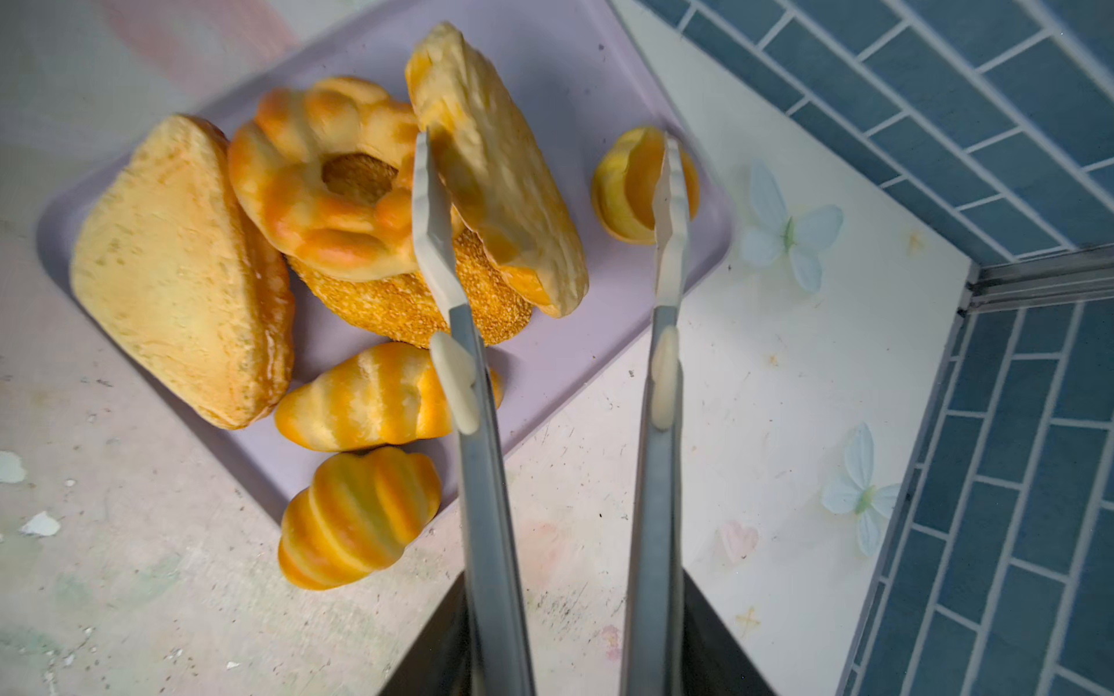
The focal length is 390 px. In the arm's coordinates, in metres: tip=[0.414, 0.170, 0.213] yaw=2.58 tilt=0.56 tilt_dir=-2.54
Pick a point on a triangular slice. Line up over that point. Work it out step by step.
Triangular slice: at (180, 279)
Where the gripper would land: (562, 588)
Offset right in the picture ~ -0.162 m
Offset up in the picture ~ 0.093 m
Picture right, in the arm's axes = (cos(yaw), sin(yaw)) = (cos(2.58), sin(2.58)) = (-0.846, 0.533)
Picture up, in the arm's axes = (-sin(yaw), cos(yaw)) = (-0.533, -0.846)
Move = offset right * picture right + offset up * picture up = -0.162 * (-0.846, 0.533) + 0.093 * (-0.533, -0.846) = (0.087, -0.165) m
New position = tip + move = (0.414, 0.170) + (0.087, -0.165) = (0.501, 0.005) m
Distance to move = sqrt(0.087**2 + (-0.165)**2) = 0.187 m
Lined up before the move (within 0.02 m)? 0.187 >= 0.02, so no
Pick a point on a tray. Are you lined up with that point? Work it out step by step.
Tray: at (585, 90)
Where the gripper would land: (562, 588)
Offset right in the picture ~ 0.062 m
Offset up in the picture ~ 0.251 m
Picture right, in the arm's axes = (cos(yaw), sin(yaw)) = (cos(2.58), sin(2.58)) = (-0.846, 0.533)
Picture up, in the arm's axes = (-sin(yaw), cos(yaw)) = (-0.533, -0.846)
Move = offset right * picture right + offset up * picture up = 0.062 * (-0.846, 0.533) + 0.251 * (-0.533, -0.846) = (-0.186, -0.179) m
New position = tip + move = (0.414, 0.170) + (-0.186, -0.179) = (0.228, -0.009) m
Distance to move = sqrt((-0.186)**2 + (-0.179)**2) = 0.258 m
Lined up (within 0.02 m)? 0.258 >= 0.02, so no
